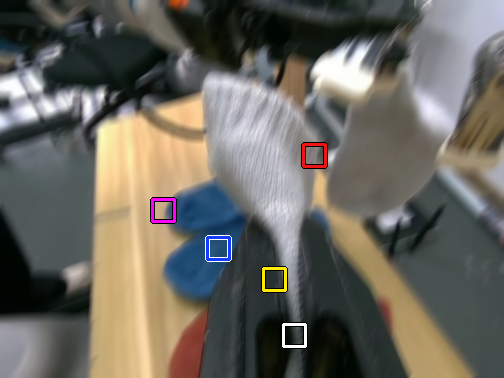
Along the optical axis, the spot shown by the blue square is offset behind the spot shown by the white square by 27.9cm.
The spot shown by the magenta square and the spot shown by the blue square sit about 11.7cm from each other.
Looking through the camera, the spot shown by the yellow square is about 6.4cm away.
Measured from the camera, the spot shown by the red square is 10.1cm away.
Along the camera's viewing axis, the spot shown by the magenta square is 41.5cm out.
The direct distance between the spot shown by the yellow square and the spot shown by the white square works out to 1.2cm.
